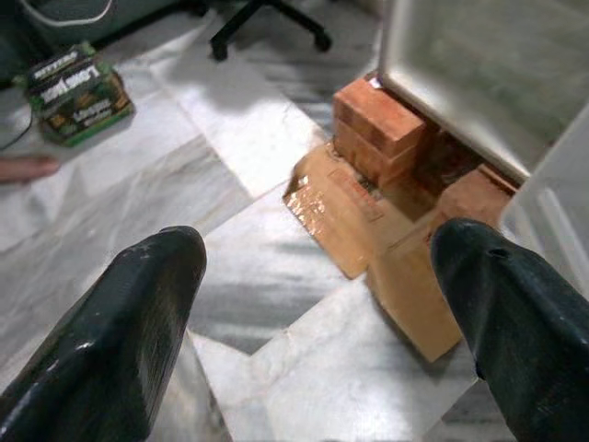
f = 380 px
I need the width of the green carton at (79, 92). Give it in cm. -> About 24.6 centimeters.
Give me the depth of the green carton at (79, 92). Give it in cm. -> About 103.2 centimeters.
